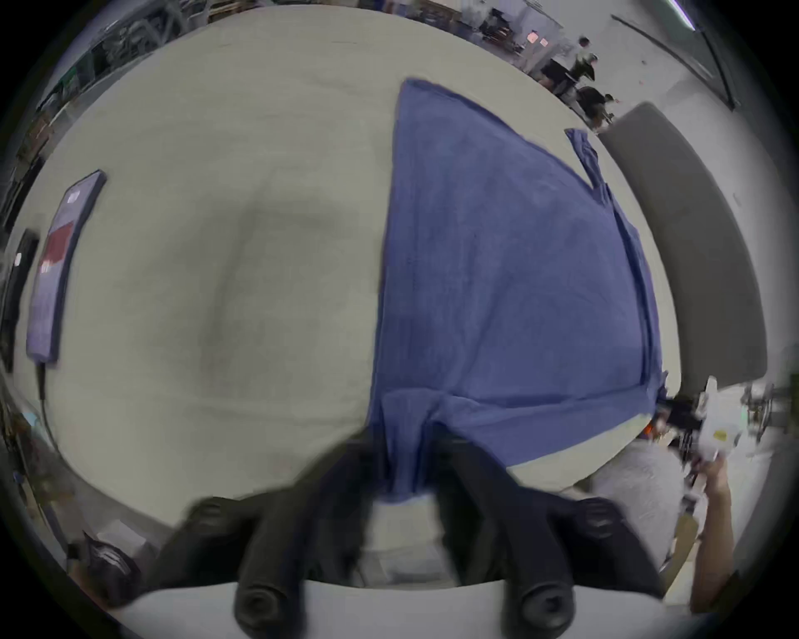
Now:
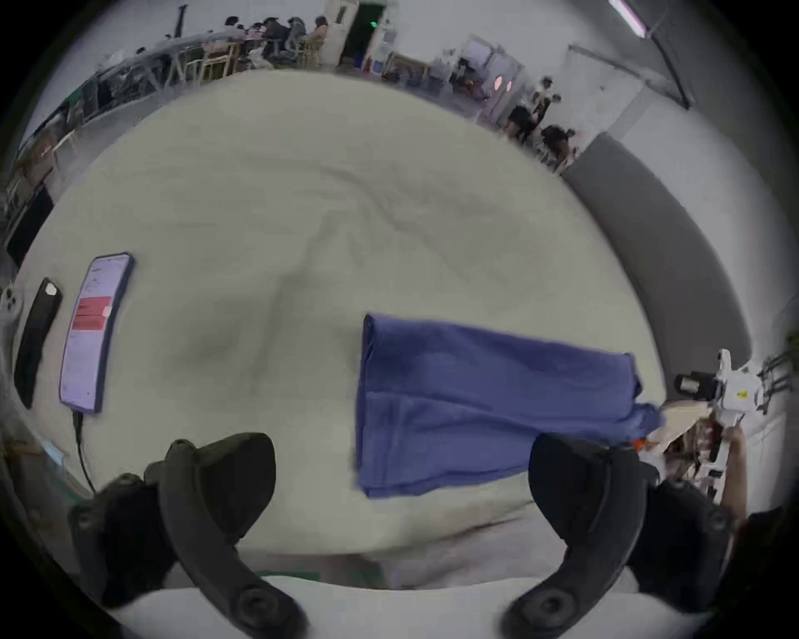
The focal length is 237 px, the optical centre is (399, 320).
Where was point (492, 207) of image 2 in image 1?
[543, 139]
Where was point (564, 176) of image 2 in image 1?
[601, 137]
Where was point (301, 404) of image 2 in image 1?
[302, 340]
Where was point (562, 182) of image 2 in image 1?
[599, 141]
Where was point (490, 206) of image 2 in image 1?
[541, 137]
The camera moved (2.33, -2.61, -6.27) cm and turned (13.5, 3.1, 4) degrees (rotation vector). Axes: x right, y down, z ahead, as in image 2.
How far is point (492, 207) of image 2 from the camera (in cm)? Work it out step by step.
In image 1: (543, 139)
Lens distortion: too large to triangulate
Depth ≈ 42.1 cm
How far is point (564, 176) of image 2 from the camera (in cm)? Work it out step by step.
In image 1: (601, 137)
Lens distortion: too large to triangulate
Depth ≈ 112.4 cm
